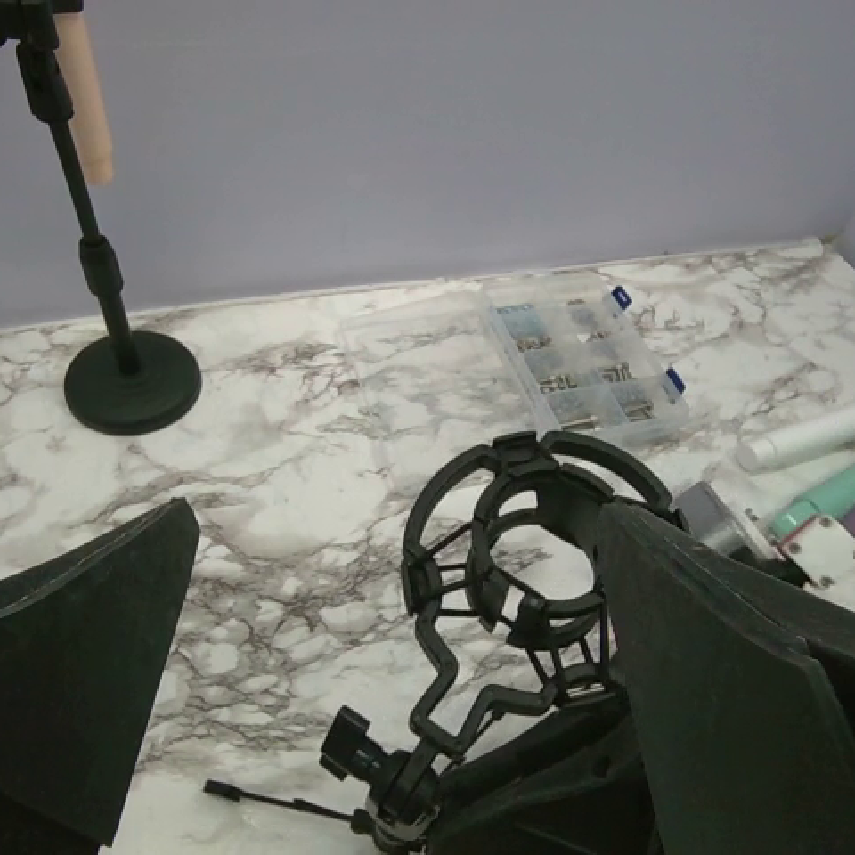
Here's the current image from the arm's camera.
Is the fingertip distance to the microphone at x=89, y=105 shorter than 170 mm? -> no
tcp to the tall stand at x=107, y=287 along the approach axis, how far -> 326 mm
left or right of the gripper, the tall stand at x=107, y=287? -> left
